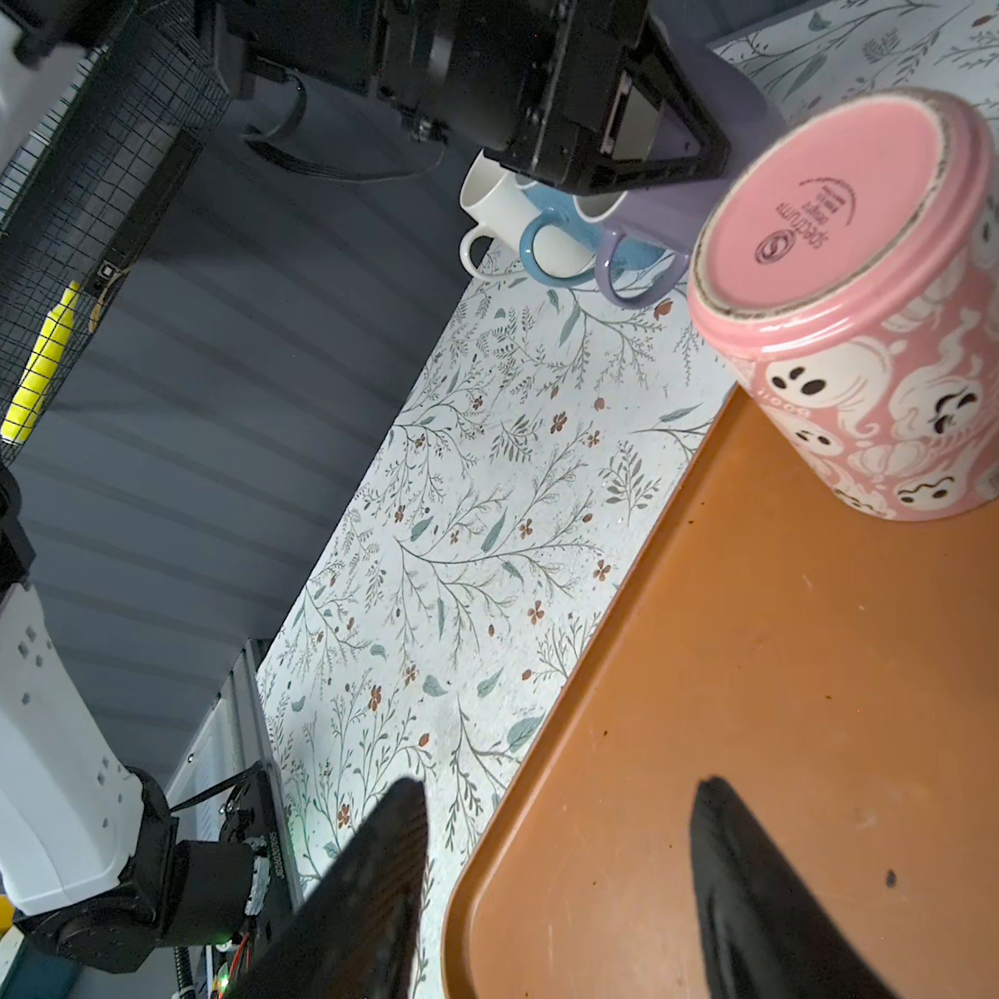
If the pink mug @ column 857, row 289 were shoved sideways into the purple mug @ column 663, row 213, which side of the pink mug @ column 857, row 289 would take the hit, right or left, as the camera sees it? left
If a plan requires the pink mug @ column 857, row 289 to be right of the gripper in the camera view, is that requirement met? yes
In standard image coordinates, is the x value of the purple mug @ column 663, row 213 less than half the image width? no
